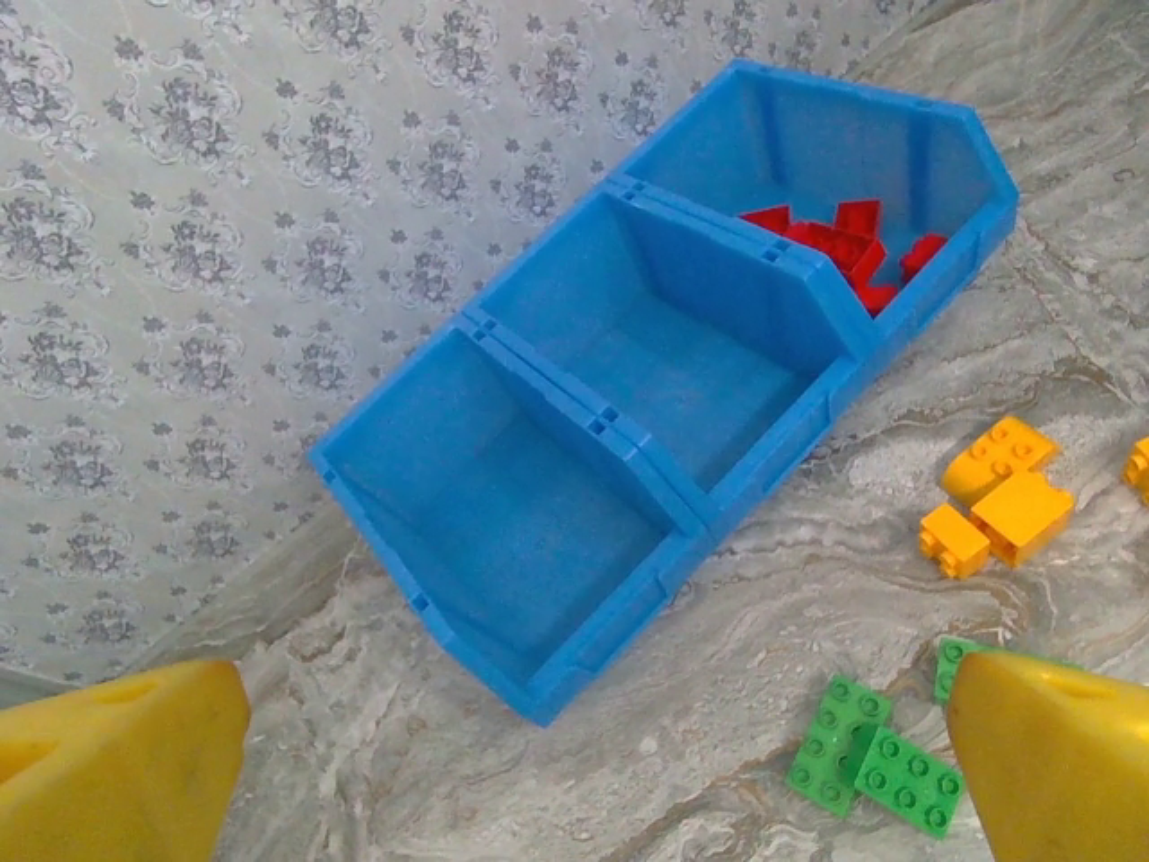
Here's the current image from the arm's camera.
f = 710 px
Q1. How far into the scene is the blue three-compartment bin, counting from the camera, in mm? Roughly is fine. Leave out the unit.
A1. 425

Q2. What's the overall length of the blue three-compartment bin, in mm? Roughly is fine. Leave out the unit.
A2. 456

